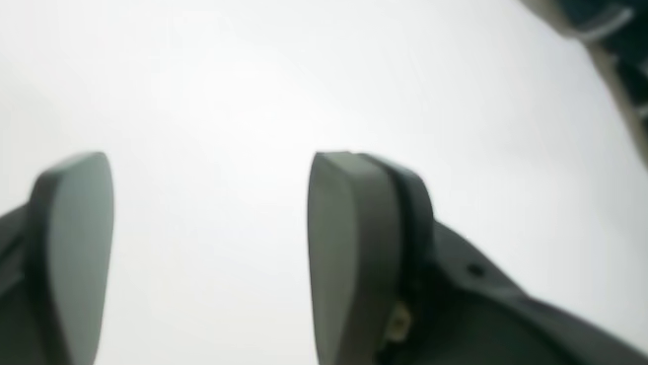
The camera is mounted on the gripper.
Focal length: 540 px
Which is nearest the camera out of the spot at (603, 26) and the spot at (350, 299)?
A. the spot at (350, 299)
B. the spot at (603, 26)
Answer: A
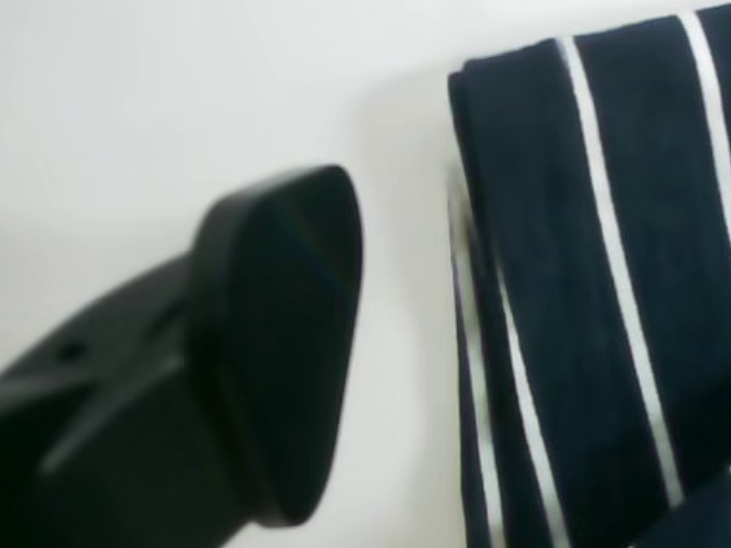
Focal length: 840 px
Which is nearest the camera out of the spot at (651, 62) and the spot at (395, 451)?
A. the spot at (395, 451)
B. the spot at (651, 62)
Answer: B
